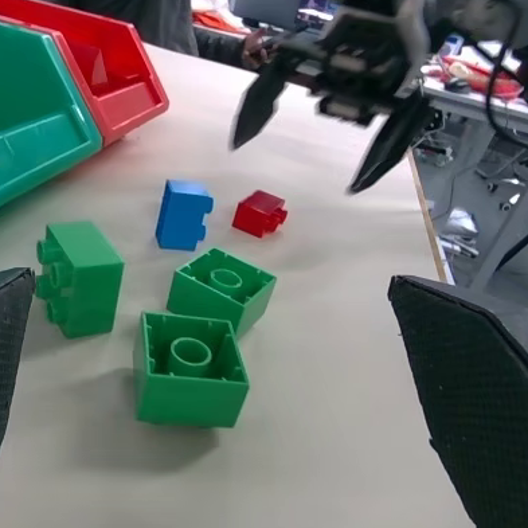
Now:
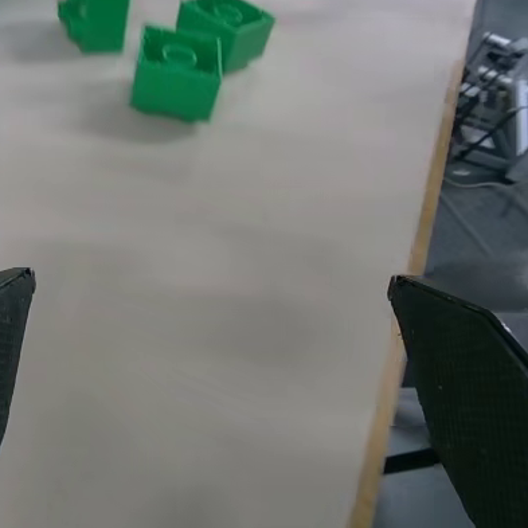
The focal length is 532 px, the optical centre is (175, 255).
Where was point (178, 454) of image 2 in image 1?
out of view
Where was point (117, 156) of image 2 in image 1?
[133, 502]
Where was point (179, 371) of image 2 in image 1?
out of view
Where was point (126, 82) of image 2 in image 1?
[125, 375]
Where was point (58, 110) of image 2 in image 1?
[49, 435]
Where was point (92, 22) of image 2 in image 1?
[79, 307]
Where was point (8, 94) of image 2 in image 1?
out of view
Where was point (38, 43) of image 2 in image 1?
hidden
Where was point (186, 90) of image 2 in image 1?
[206, 399]
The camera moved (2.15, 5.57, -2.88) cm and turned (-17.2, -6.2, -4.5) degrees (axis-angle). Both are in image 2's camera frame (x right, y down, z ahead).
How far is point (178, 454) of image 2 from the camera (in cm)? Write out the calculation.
Match in image 1: out of view, so can't triangulate
Estimated depth ≈ 11.5 cm
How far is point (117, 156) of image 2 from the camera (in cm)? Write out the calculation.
Match in image 1: (133, 502)
Lens distortion: small
Without the rotation = (133, 502) rotated by (17.2, 6.2, 4.5) degrees = (181, 325)
Parallax in y = 325 − 156 = 169 px
Pixels from centre = 325 − 255 = 70 px
Depth = (focal length × move down − pixels from centre × move ahead) ÷ parallax = (532 × 5.57 − 70 × (-2.88)) ÷ 169 = (2963.24 − (-201.6)) ÷ 169 = 3164.84 ÷ 169 = 18.7 cm
